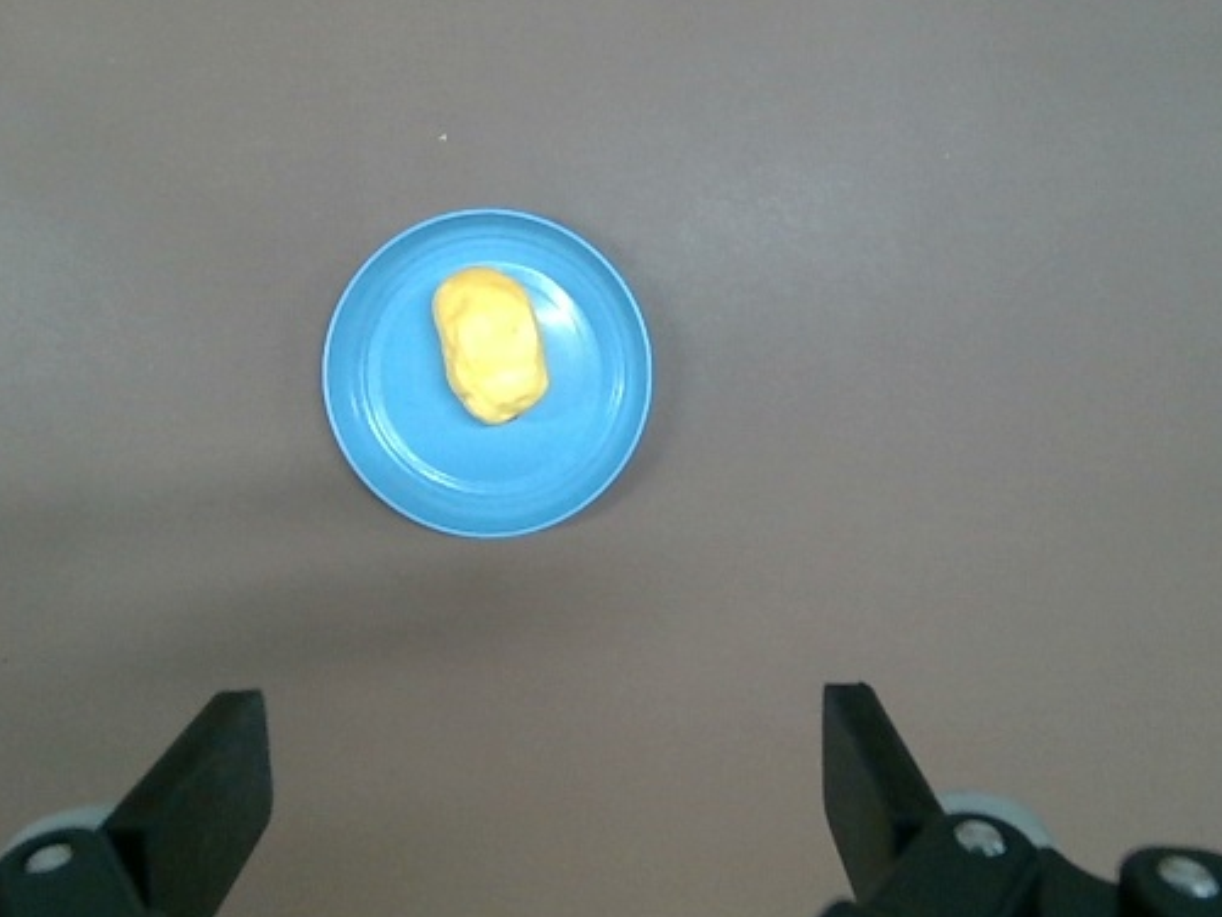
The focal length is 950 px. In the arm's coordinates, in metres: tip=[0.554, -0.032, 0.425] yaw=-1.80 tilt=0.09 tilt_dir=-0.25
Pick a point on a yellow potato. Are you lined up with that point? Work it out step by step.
Yellow potato: at (491, 342)
Spot straight below the gripper: (583, 442)
Error right in the picture ≈ -0.050 m
Error up in the picture ≈ 0.062 m
Picture right, in the arm's axes = (cos(yaw), sin(yaw)) = (cos(-1.80), sin(-1.80)) = (-0.227, -0.974)
Picture up, in the arm's axes = (-sin(yaw), cos(yaw)) = (0.974, -0.227)
Move = error right · picture right + error up · picture up = -0.050 · (-0.227, -0.974) + 0.062 · (0.974, -0.227) = (0.072, 0.035) m
Goal = tip + move = (0.554, -0.032) + (0.072, 0.035) = (0.626, 0.003) m
Length of the move = √(0.072² + 0.035²) = 0.080 m
Lined up (within 0.02 m)? 0.080 ≥ 0.02, so no
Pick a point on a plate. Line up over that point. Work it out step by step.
Plate: at (474, 479)
Spot straight below the gripper: (583, 442)
Error right in the picture ≈ -0.068 m
Error up in the picture ≈ -0.022 m
Picture right, in the arm's axes = (cos(yaw), sin(yaw)) = (cos(-1.80), sin(-1.80)) = (-0.227, -0.974)
Picture up, in the arm's axes = (-sin(yaw), cos(yaw)) = (0.974, -0.227)
Move = error right · picture right + error up · picture up = -0.068 · (-0.227, -0.974) + (-0.022) · (0.974, -0.227) = (-0.006, 0.071) m
Goal = tip + move = (0.554, -0.032) + (-0.006, 0.071) = (0.548, 0.039) m
Length of the move = √((-0.006)² + 0.071²) = 0.071 m
Lined up before moving (within 0.02 m)? 0.071 ≥ 0.02, so no
